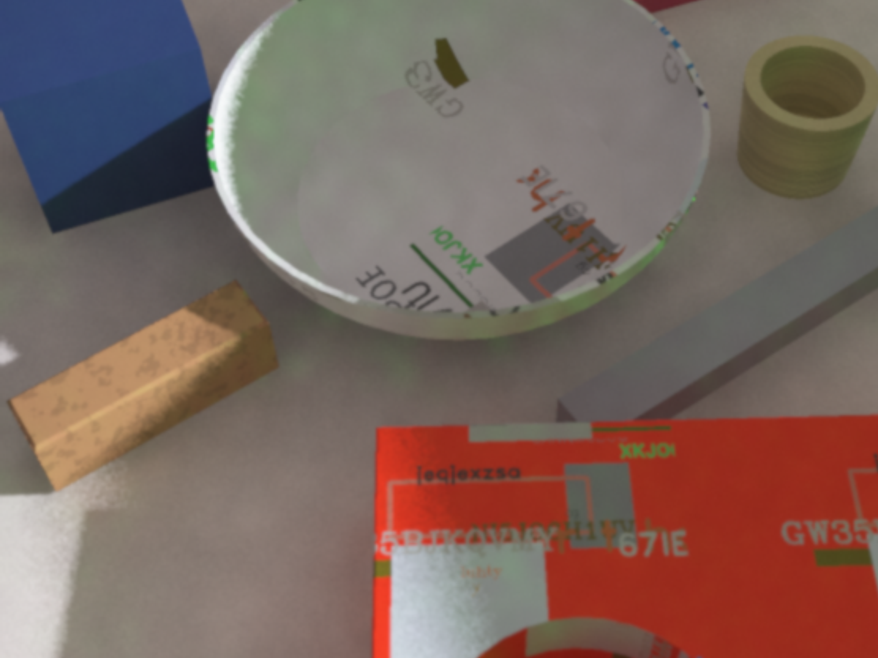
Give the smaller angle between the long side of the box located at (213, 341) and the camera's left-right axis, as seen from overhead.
34°.
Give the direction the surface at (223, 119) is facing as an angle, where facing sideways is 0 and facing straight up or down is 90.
13°.
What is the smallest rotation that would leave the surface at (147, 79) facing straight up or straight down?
90°.
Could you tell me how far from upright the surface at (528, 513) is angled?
90°.
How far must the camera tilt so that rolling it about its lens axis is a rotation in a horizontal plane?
35°.
